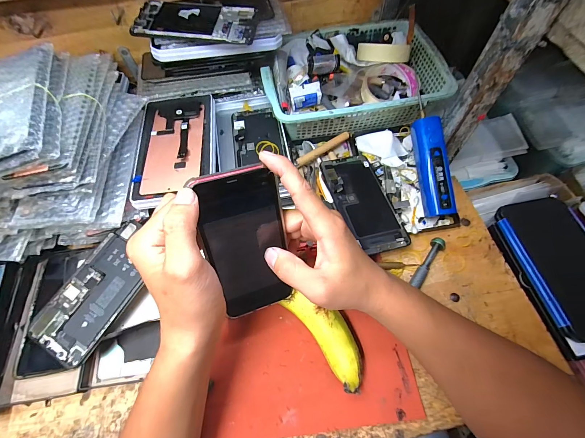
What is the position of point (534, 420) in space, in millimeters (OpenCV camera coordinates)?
(194, 162, 230)

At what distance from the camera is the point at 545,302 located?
0.335 m

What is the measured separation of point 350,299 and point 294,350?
0.116 m

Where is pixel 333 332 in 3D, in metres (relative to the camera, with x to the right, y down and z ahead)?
(0.042, 0.117, 0.293)

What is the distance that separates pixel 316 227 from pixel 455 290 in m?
0.219

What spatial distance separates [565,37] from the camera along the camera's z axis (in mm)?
244

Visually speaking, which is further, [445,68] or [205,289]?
[445,68]

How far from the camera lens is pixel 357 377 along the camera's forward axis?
11.10 inches

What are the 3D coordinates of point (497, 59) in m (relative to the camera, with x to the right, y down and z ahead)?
(0.199, -0.155, 0.277)

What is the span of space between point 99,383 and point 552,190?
2.343ft

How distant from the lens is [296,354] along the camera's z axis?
0.317 meters

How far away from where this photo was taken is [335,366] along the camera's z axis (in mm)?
286

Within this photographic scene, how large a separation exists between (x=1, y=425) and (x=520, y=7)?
2.099ft

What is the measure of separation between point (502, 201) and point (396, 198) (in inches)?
8.81

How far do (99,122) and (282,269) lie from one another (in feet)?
0.916

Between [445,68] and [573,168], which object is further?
[573,168]

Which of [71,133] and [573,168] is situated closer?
[71,133]

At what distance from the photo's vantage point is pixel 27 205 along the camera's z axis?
1.038 feet

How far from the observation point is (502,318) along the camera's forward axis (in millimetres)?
327

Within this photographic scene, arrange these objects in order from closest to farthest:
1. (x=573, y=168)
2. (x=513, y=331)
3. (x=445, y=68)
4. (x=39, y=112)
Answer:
(x=39, y=112) < (x=513, y=331) < (x=445, y=68) < (x=573, y=168)

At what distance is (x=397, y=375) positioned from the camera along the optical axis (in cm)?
30.3

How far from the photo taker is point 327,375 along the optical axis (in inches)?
12.10

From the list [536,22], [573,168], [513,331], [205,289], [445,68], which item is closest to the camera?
[205,289]
